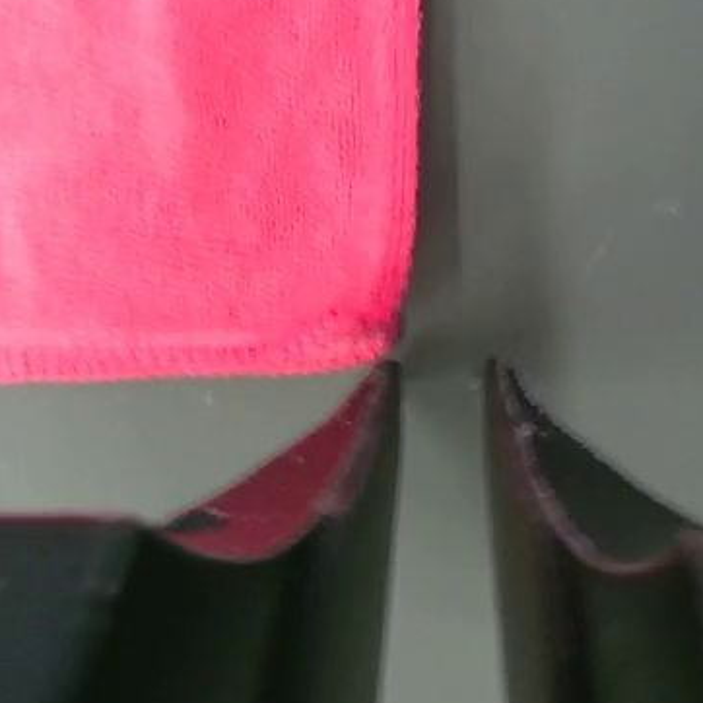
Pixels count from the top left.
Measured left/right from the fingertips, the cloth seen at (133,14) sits 2in left.
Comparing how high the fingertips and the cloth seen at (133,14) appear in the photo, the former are lower.
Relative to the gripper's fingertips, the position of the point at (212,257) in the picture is higher.
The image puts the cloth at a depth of 6in.
